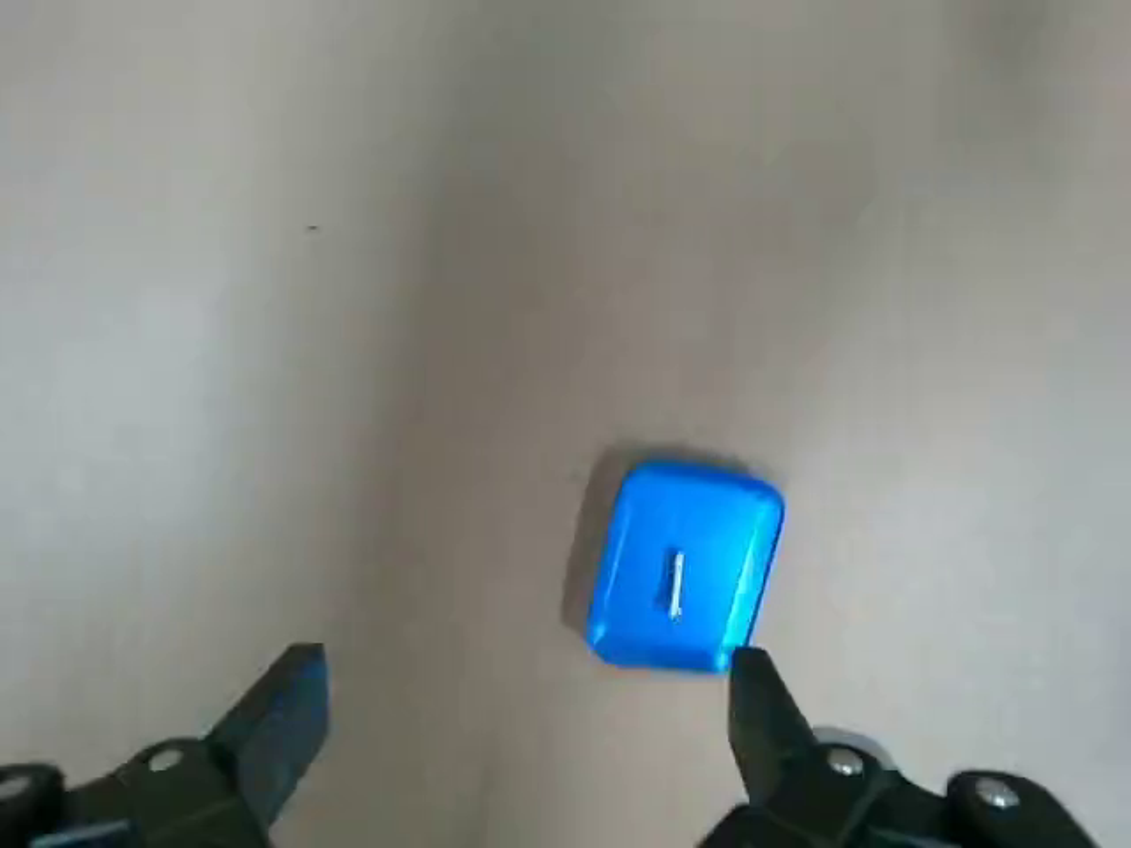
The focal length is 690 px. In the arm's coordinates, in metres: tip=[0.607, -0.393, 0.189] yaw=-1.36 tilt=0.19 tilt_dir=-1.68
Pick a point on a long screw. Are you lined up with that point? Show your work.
Long screw: at (675, 585)
Spot straight below the gripper: (489, 468)
Error right in the picture ≈ 0.087 m
Error up in the picture ≈ -0.056 m
Picture right, in the arm's axes = (cos(yaw), sin(yaw)) = (cos(-1.36), sin(-1.36)) = (0.209, -0.978)
Picture up, in the arm's axes = (-sin(yaw), cos(yaw)) = (0.978, 0.209)
Move = error right * picture right + error up * picture up = 0.087 * (0.209, -0.978) + (-0.056) * (0.978, 0.209) = (-0.037, -0.097) m
Goal = tip + move = (0.607, -0.393) + (-0.037, -0.097) = (0.570, -0.490) m
Distance to move = sqrt((-0.037)^2 + (-0.097)^2) = 0.104 m
Lined up (within 0.02 m)? 0.104 >= 0.02, so no
